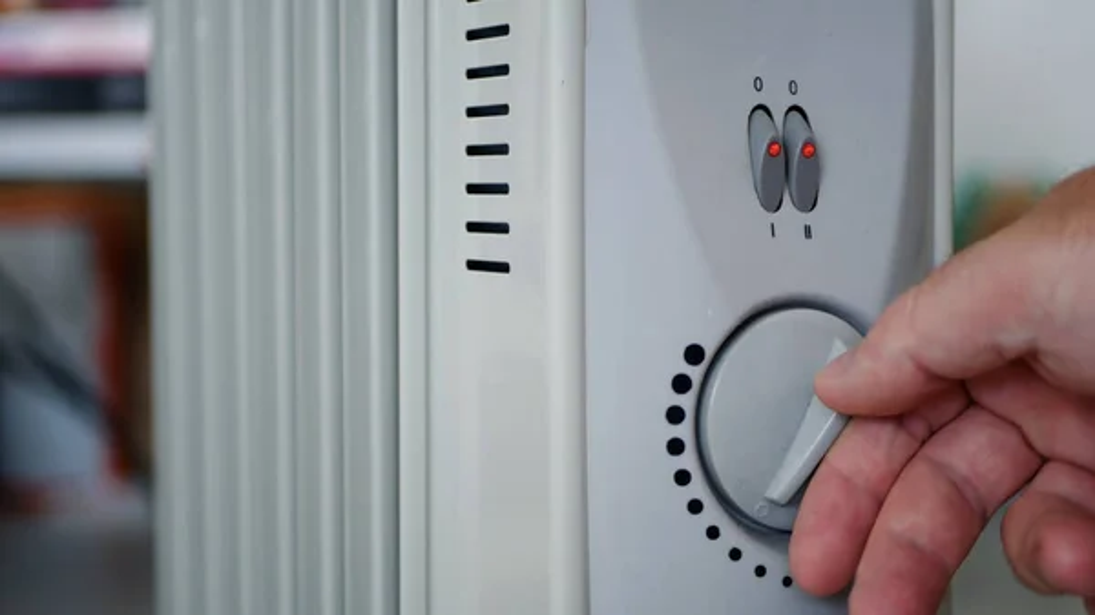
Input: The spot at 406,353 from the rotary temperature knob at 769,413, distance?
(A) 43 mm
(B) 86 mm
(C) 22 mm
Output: (B)
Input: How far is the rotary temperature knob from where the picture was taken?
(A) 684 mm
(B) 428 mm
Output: (B)
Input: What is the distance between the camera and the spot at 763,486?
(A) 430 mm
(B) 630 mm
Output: (A)
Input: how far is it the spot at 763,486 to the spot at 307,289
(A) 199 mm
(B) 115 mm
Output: (B)
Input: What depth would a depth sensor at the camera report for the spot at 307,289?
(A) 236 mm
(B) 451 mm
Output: (B)
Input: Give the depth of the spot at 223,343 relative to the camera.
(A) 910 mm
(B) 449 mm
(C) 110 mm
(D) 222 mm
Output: (B)
